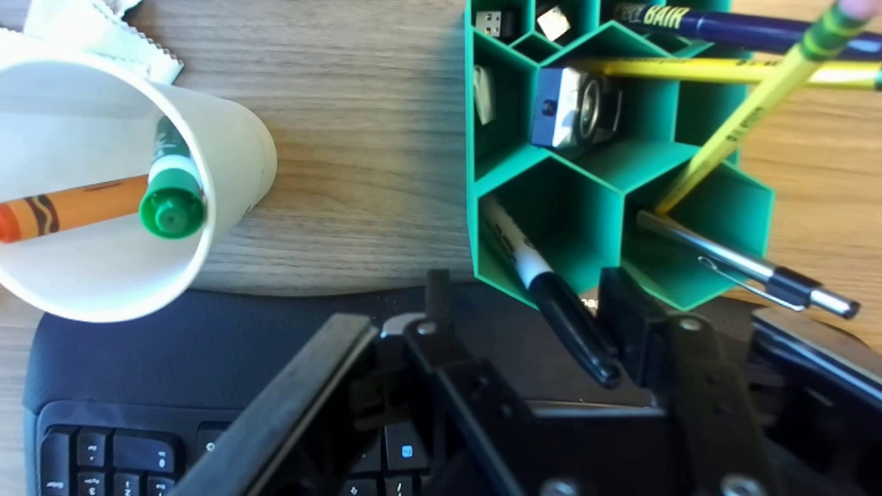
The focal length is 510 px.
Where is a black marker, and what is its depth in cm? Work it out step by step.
Pixel: (555, 300)
Endpoints: (535, 303), (565, 281)
Size in pixels = sqrt((565 - 535)^2 + (303 - 281)^2) = 37 px
Real size ≈ 1.3 cm
Distance from the camera = focal length * real size / size in pixels = 510 * 1.3 / 37 = 17.9 cm
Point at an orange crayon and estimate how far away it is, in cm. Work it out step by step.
Pixel: (96, 202)
Endpoints: (69, 190), (77, 226)
Size in pixels = sqrt((77 - 69)^2 + (226 - 190)^2) = 37 px
Real size ≈ 1.3 cm
Distance from the camera = focal length * real size / size in pixels = 510 * 1.3 / 37 = 17.9 cm
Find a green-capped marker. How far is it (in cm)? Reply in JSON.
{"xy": [173, 193], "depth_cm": 15.6}
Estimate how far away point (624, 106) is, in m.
0.226
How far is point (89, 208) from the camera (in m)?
0.189
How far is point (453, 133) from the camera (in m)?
0.261
